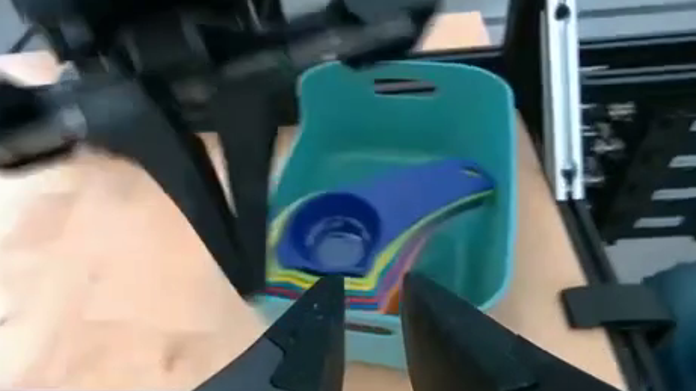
Operator: Find the distance between pixel (343, 44) and pixel (33, 177). Use millimeters.
Robot: approximately 363 mm
Operator: the depth at pixel (26, 275)? Use millimeters.
Robot: approximately 339 mm
Operator: Checking: how far is pixel (649, 372) from my camera right now? Use millimeters.
Robot: approximately 259 mm
Operator: Quick check: how far is pixel (606, 378) from pixel (649, 372)? Use millimeters.
Robot: approximately 23 mm
Operator: How far would I have to move to get from pixel (26, 275) to pixel (369, 83) in a straight line? Use millimeters.
Robot: approximately 281 mm
Operator: What's the depth of pixel (33, 177) in this frame? Use millimeters.
Robot: approximately 414 mm
